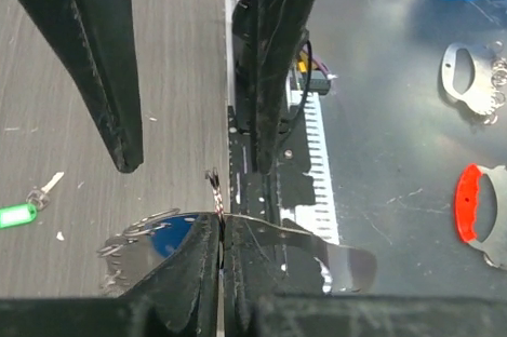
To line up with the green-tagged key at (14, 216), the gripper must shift left.
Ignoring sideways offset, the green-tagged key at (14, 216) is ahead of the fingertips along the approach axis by 205 millimetres.
